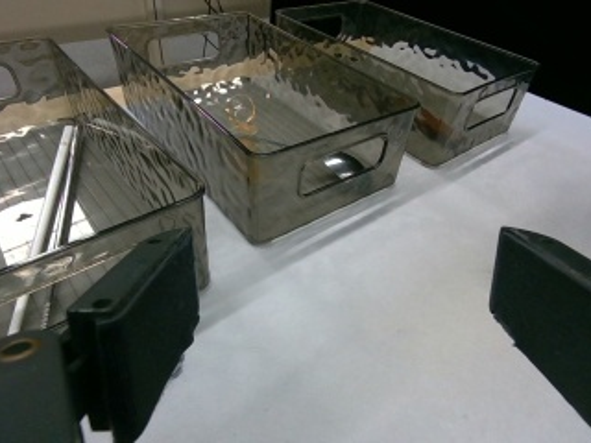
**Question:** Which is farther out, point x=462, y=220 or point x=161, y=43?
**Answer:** point x=161, y=43

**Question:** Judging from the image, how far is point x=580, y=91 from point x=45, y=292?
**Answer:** 80.3 cm

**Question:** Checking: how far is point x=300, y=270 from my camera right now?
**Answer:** 27.3 cm

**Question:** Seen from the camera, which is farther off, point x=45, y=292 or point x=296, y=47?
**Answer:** point x=296, y=47

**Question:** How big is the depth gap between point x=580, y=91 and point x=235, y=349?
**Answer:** 43.1 cm

